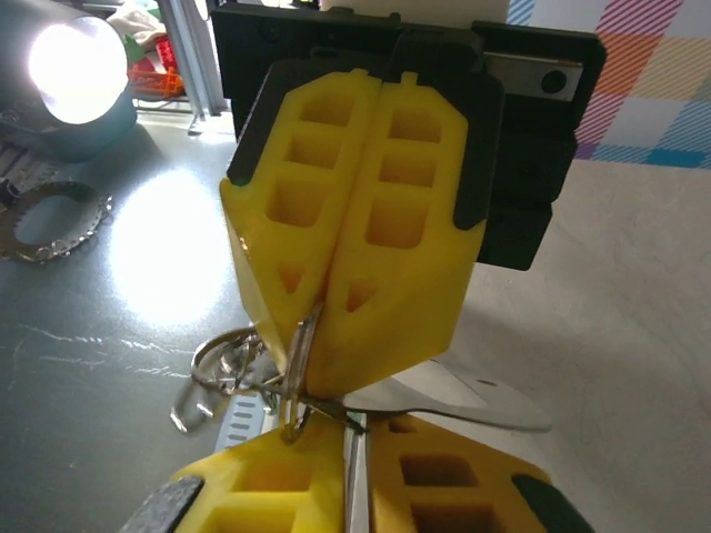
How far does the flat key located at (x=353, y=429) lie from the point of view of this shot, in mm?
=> Approx. 84mm
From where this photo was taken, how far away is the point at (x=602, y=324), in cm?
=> Approx. 50.1cm
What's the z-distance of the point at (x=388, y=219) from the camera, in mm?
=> Approx. 81mm
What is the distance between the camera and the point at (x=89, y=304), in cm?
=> Approx. 50.6cm
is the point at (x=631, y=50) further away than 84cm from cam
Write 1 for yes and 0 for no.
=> 0
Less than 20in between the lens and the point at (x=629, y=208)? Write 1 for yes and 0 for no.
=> 0
